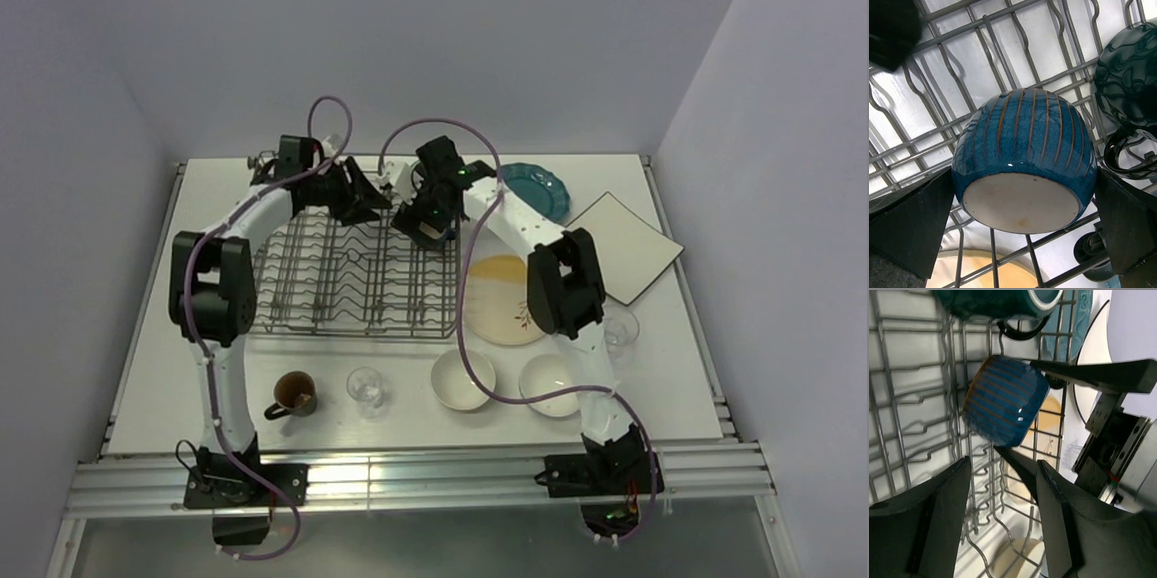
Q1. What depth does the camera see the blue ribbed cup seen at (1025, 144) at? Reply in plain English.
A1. Its depth is about 110 millimetres.

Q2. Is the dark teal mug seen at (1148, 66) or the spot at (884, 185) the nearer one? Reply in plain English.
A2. The dark teal mug seen at (1148, 66), it seems.

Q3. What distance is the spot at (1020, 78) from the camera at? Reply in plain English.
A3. Around 188 millimetres.

